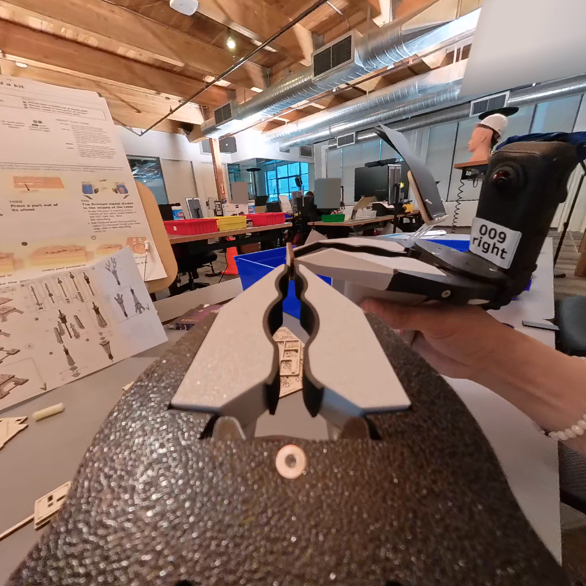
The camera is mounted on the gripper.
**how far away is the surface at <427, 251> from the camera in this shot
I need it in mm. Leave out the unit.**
195

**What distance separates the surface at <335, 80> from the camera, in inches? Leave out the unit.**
136.9

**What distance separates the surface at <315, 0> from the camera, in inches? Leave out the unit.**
126.0

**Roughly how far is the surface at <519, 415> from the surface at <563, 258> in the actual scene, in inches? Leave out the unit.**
193.7

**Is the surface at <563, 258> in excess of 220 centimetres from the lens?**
Yes

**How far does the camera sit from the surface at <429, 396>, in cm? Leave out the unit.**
6.7

